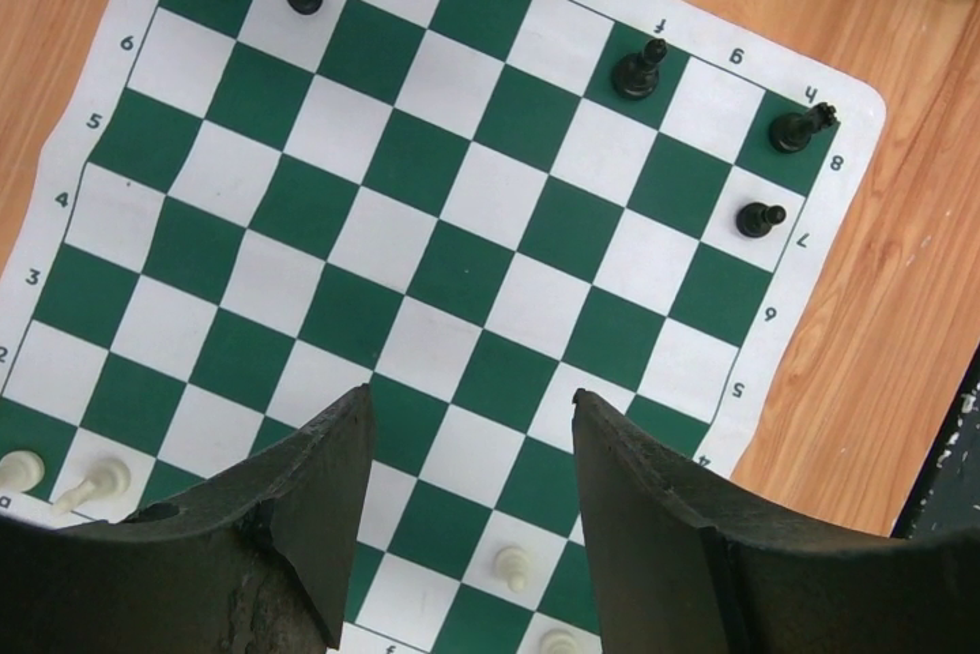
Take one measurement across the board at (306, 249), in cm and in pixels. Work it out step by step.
Real span ≈ 33.7 cm
Endpoints: (44, 151), (758, 419)
Span in the image = √((758 - 44)² + (419 - 151)²) = 763 px
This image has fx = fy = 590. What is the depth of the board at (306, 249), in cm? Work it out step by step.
Depth = focal length × real span / span in the image = 590 × 33.7 / 763 = 26.1 cm
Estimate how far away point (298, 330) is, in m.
0.26
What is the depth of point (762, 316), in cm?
26.5
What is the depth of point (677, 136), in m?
0.26
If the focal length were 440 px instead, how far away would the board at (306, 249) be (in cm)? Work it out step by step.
Depth = focal length × real span / span in the image = 440 × 33.7 / 763 = 19.4 cm
